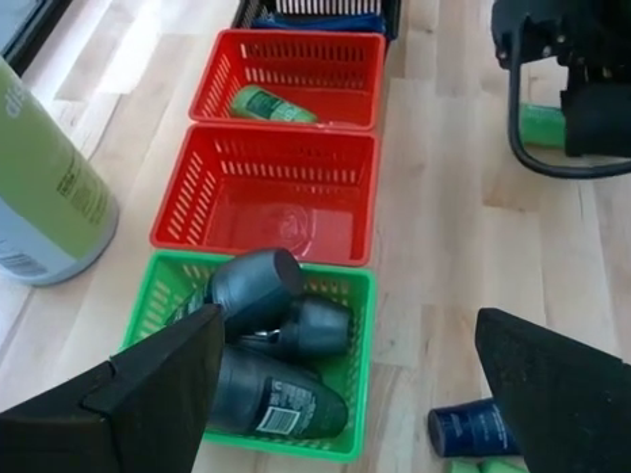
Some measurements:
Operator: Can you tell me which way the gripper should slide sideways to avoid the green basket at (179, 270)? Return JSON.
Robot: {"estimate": "right"}
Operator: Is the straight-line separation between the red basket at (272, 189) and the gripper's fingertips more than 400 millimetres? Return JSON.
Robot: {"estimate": false}
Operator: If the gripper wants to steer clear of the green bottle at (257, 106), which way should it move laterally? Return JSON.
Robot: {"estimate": "right"}
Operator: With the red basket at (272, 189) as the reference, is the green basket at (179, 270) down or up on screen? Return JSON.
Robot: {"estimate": "down"}
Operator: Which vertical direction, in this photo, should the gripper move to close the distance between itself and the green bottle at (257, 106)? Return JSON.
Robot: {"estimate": "up"}
